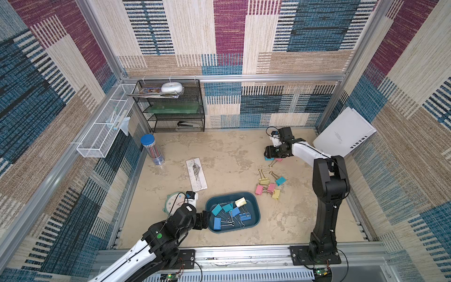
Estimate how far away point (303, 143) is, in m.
0.718
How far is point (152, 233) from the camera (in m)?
0.555
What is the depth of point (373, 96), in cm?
80.4
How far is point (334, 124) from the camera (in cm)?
95.7
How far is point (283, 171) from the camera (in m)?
1.020
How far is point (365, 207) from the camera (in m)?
0.876
